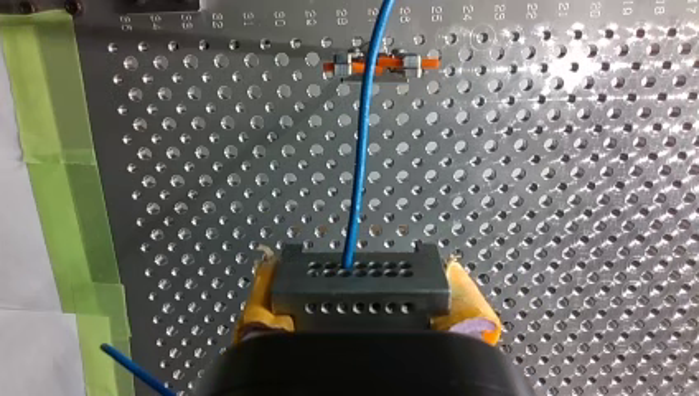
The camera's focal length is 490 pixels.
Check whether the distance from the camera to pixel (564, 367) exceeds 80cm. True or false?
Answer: false
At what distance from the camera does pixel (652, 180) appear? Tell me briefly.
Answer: From the lens, pixel (652, 180) is about 34.7cm away.
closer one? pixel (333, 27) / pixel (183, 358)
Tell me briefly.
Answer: Of pixel (333, 27) and pixel (183, 358), nearest the camera position is pixel (333, 27).
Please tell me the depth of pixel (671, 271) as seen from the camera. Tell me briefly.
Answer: Pixel (671, 271) lies at roughly 36.8cm from the camera.
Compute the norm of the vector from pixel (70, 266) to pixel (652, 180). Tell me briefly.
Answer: Pixel (70, 266) and pixel (652, 180) are 42.5cm apart.
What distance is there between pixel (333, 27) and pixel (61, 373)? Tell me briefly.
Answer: The distance from pixel (333, 27) to pixel (61, 373) is 34.5cm.
